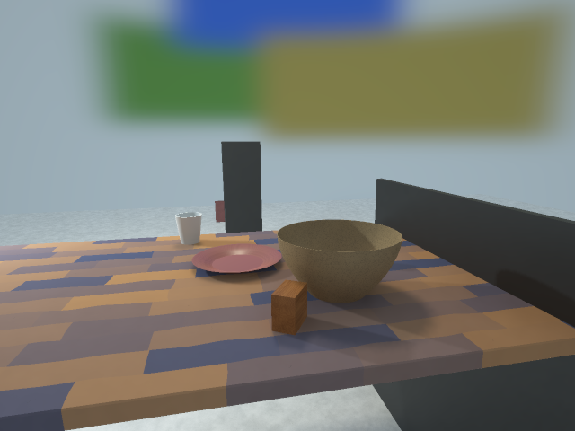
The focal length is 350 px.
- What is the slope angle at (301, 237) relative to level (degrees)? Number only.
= 71
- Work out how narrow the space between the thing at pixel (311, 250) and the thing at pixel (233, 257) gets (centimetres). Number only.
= 7.7
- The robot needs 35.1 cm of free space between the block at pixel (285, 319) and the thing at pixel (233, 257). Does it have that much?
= no
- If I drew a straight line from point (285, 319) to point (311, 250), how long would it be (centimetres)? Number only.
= 12.0
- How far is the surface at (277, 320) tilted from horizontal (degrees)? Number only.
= 90
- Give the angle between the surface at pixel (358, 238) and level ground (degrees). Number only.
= 69
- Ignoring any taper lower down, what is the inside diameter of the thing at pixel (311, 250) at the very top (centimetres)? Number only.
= 23.9
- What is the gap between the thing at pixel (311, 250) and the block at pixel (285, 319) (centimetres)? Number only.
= 2.1
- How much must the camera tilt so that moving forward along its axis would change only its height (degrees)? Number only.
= 78
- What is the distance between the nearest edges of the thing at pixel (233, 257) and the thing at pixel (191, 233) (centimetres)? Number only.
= 12.3
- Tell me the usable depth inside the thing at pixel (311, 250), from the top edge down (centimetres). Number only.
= 11.7
